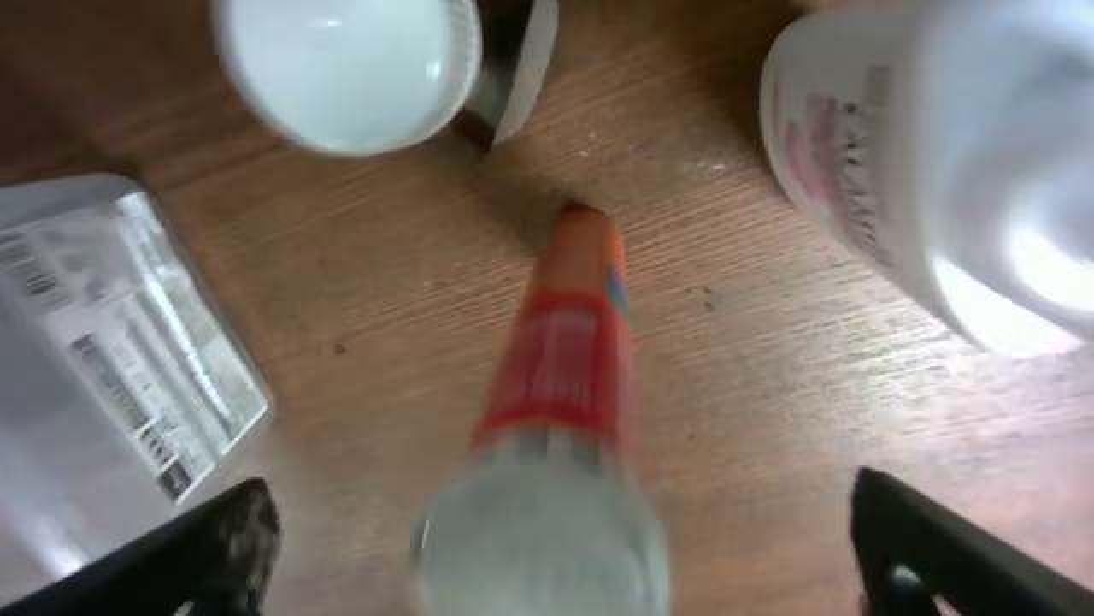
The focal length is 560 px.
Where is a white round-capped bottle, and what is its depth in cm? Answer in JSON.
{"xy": [346, 71], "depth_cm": 6.8}
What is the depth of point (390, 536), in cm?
25.8
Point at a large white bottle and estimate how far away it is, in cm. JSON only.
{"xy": [941, 156], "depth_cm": 7.9}
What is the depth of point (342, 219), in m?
0.20
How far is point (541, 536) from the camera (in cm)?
6.5
